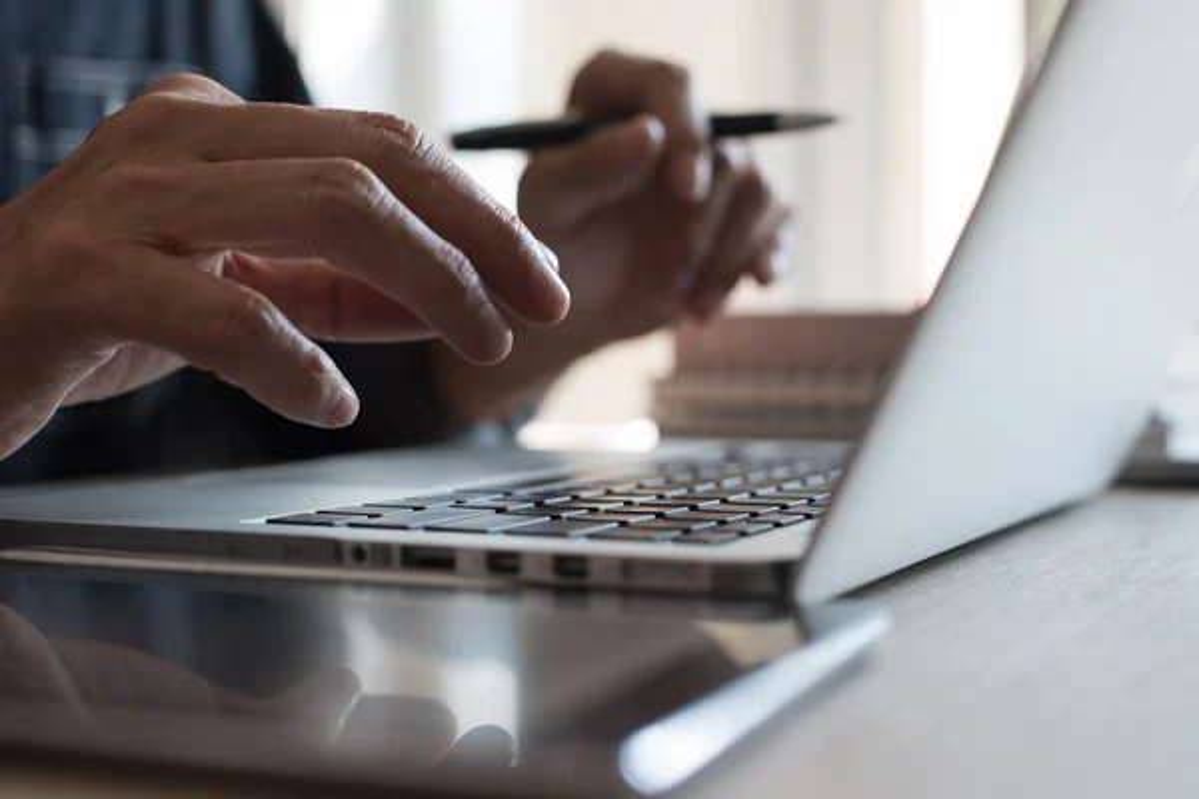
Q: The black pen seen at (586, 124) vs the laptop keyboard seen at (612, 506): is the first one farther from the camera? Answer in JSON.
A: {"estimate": true}
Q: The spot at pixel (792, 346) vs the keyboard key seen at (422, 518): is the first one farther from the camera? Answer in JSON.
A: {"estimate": true}
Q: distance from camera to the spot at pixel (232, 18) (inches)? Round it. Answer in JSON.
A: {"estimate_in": 37}
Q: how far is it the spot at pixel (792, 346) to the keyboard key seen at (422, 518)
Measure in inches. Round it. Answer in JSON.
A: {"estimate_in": 14}
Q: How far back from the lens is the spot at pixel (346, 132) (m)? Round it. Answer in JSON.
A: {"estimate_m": 0.55}
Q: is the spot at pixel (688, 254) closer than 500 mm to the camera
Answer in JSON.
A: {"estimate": false}
